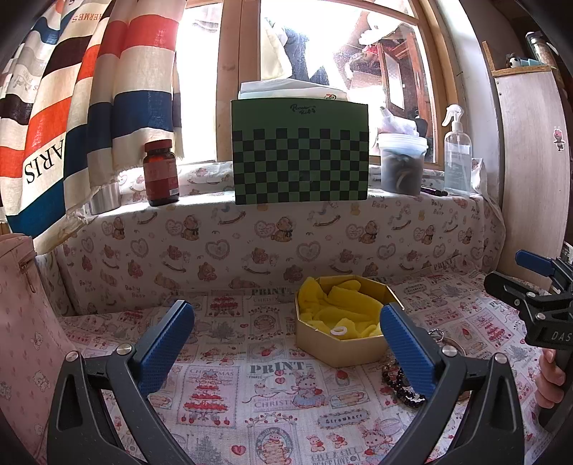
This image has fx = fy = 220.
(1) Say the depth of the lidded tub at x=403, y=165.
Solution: As far as I can tell, the lidded tub at x=403, y=165 is 32.0cm from the camera.
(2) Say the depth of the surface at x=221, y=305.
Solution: As far as I can tell, the surface at x=221, y=305 is 29.5cm from the camera.
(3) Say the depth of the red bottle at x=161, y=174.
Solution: As far as I can tell, the red bottle at x=161, y=174 is 28.6cm from the camera.
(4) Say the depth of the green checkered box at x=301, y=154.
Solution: As far as I can tell, the green checkered box at x=301, y=154 is 25.2cm from the camera.
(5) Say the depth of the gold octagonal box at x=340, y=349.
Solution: As far as I can tell, the gold octagonal box at x=340, y=349 is 18.0cm from the camera.
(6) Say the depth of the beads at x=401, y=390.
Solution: As far as I can tell, the beads at x=401, y=390 are 14.6cm from the camera.
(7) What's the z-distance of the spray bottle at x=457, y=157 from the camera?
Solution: The depth of the spray bottle at x=457, y=157 is 35.1cm.
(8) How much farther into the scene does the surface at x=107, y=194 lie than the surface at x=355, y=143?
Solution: Seen from the camera, the surface at x=107, y=194 lies further off than the surface at x=355, y=143 by about 5.3cm.
